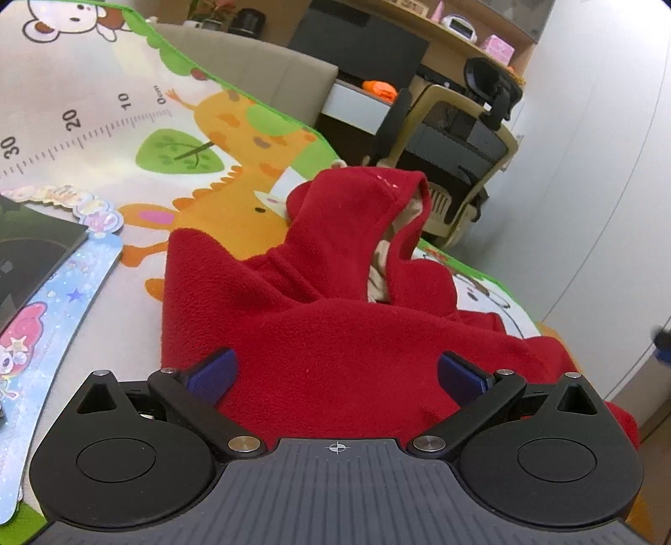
Looking at the red fleece hooded garment at (335, 335) and the play mat at (105, 125), the one further back is the play mat.
From where the picture was taken, point (384, 94) is about 52 in away.
Along the camera's viewing axis, point (190, 247) is 7 in out.
